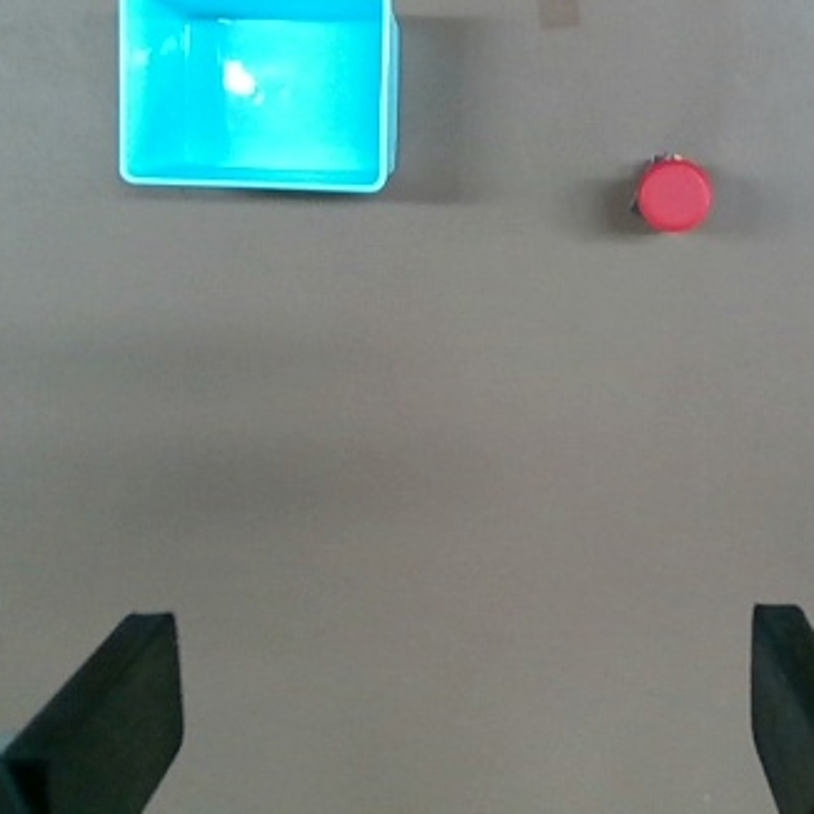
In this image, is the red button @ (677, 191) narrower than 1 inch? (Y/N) N
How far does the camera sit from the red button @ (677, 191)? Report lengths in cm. 50.3 centimetres from the camera.
